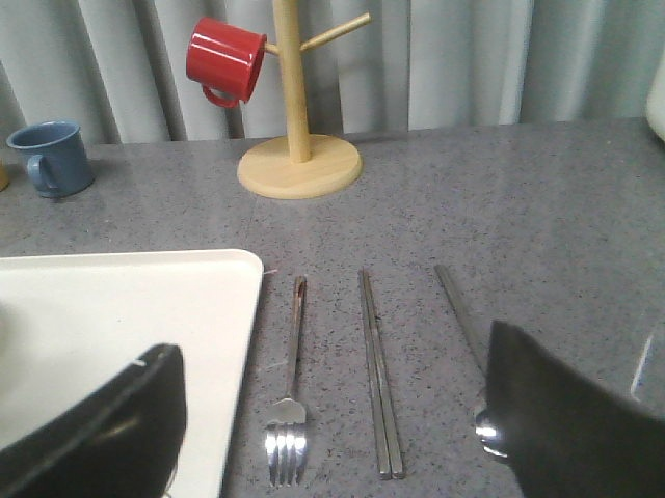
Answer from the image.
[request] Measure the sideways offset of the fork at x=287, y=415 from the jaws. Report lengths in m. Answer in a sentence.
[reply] In the left-right direction, the fork at x=287, y=415 is displaced from the claw by 0.031 m left.
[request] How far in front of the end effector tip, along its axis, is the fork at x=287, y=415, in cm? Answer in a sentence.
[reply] The fork at x=287, y=415 lies ahead of the gripper tips, along the gripper axis, by 17.0 cm.
